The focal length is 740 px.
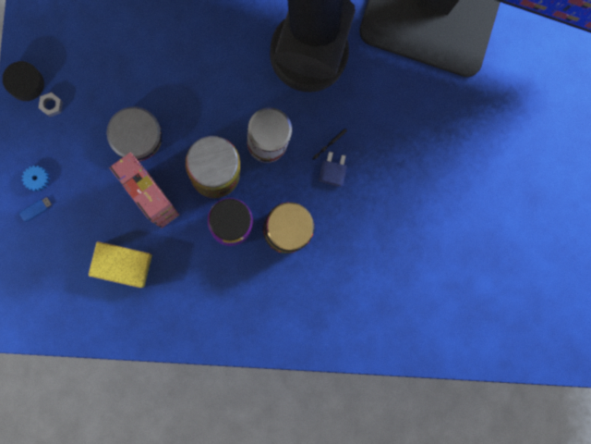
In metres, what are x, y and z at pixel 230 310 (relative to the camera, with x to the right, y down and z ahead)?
(-0.106, 0.144, 1.215)

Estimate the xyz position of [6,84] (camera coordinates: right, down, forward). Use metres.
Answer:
(-0.460, -0.219, 1.185)

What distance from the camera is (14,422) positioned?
1822mm

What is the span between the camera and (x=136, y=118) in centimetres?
119.2

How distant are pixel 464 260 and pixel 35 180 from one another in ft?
2.352

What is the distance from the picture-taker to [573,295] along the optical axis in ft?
4.139

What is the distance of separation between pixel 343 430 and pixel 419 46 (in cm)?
103.6

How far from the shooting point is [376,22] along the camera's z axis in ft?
4.138

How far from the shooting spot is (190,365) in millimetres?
1865

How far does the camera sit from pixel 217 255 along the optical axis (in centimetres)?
122.0

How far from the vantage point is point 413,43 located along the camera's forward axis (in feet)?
4.145

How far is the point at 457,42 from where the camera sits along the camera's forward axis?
1270 millimetres

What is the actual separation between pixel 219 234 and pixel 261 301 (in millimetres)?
176

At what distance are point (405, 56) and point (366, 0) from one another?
0.119m

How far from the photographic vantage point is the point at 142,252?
117.5cm

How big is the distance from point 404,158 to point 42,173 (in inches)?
23.47

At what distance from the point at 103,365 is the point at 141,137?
0.854m

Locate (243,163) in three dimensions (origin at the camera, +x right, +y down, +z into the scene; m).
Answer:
(-0.087, -0.098, 1.235)
